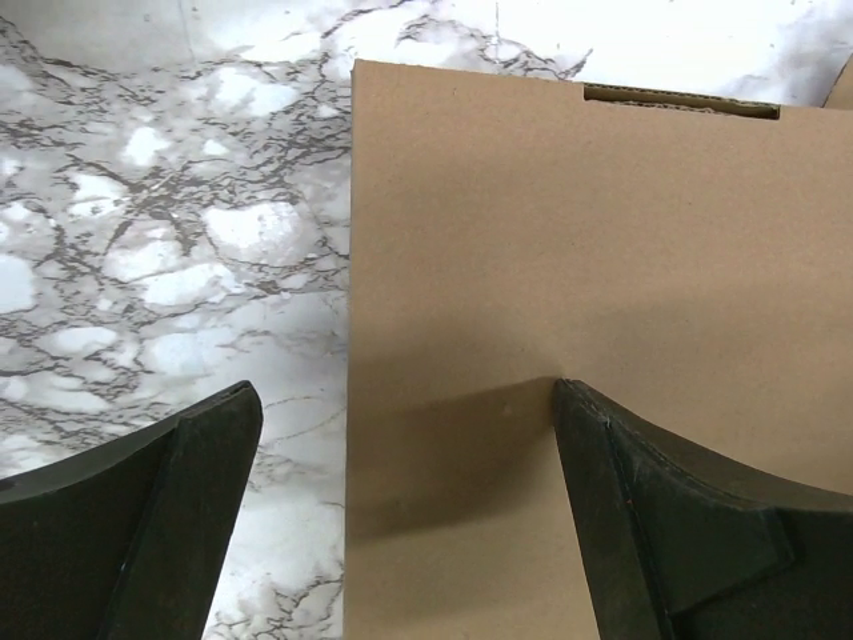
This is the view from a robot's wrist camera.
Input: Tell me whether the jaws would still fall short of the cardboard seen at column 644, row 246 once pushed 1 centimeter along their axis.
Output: Yes
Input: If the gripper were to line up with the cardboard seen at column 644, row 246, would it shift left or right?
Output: Right
